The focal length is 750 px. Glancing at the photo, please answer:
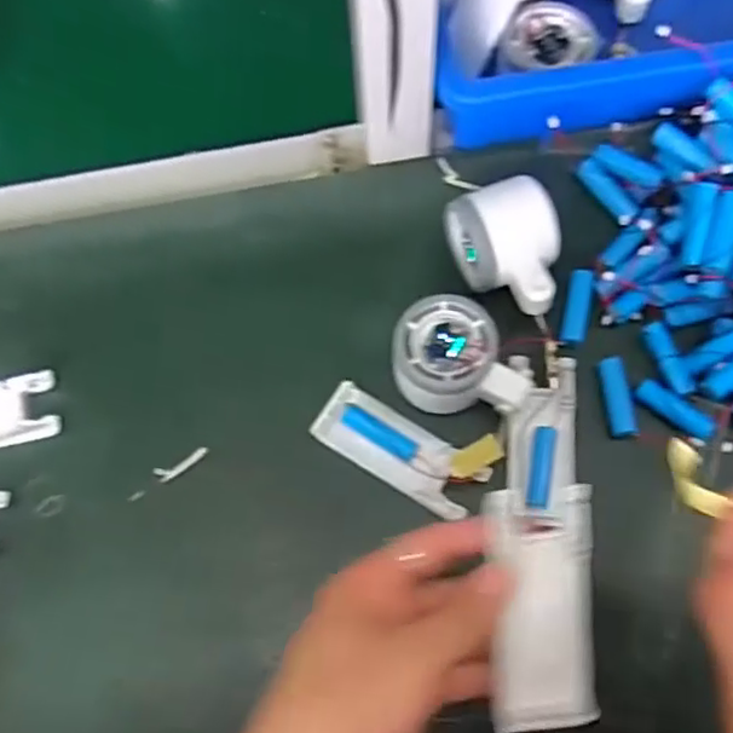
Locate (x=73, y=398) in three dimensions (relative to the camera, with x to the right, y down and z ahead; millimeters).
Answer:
(-181, 22, 482)

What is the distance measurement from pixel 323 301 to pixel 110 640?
0.249 metres

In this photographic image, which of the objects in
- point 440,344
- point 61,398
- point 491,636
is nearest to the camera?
point 491,636

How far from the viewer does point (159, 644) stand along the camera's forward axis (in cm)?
45.0

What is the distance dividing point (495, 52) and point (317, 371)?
9.11 inches

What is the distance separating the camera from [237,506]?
18.95 inches

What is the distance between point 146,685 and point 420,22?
1.317 ft

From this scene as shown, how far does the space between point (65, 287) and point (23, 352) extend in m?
0.048

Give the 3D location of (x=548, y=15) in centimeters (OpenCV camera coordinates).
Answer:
(11.7, -21.9, 49.7)

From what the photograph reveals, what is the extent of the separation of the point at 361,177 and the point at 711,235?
22.4 centimetres

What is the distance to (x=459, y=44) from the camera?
515 millimetres

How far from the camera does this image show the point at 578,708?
30.9 centimetres

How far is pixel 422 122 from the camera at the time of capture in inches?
19.10

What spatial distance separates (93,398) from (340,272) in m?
0.175

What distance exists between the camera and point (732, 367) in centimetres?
44.5

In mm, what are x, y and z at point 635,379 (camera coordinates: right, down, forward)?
(168, 8, 459)

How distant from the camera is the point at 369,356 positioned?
1.656 feet

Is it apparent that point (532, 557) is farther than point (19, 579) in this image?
No

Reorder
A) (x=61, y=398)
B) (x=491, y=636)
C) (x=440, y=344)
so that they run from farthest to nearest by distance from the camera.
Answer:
1. (x=61, y=398)
2. (x=440, y=344)
3. (x=491, y=636)

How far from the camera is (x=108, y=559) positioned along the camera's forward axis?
458 mm

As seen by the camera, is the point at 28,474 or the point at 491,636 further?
the point at 28,474

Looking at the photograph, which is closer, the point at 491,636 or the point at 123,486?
the point at 491,636

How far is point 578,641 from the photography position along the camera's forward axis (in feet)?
1.026
